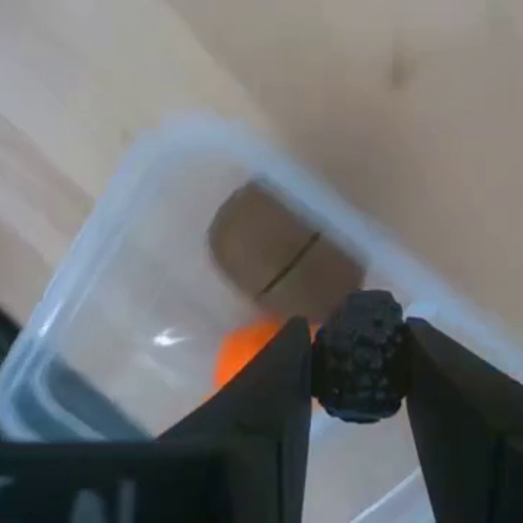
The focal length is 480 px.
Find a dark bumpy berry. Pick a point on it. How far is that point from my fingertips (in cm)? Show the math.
Where the fingertips would meet: pixel (369, 344), depth ≈ 10.9 cm
Dark bumpy berry: pixel (361, 353), depth ≈ 10.0 cm
Forward = object depth - fingertip depth = 10.0 - 10.9 = -0.9 cm
Right of the fingertips ≈ -0.3 cm
Down from the fingertips ≈ 0.0 cm
Distance = sqrt(forward^2 + right^2 + down^2) = sqrt((-0.9)^2 + (-0.3)^2 + 0.0^2) = 0.9 cm
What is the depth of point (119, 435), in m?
0.275
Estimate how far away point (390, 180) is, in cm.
20.8
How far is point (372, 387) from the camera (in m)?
0.099
